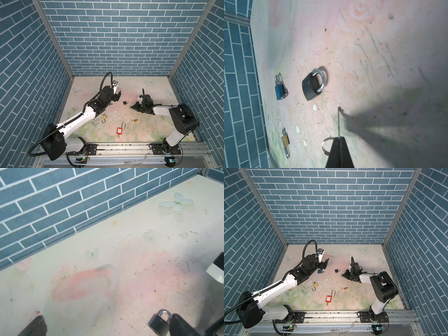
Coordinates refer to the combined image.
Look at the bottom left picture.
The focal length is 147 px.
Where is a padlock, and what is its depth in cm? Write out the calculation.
Location: (159, 323)
Endpoints: (154, 332), (169, 311)
Apparent size = sqrt((169 - 154)^2 + (332 - 311)^2) = 26 px
Real size ≈ 5.5 cm
Distance from the camera = focal length * real size / apparent size = 147 * 5.5 / 26 = 31.1 cm
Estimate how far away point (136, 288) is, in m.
0.374
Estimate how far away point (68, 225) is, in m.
0.556
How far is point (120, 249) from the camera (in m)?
0.465
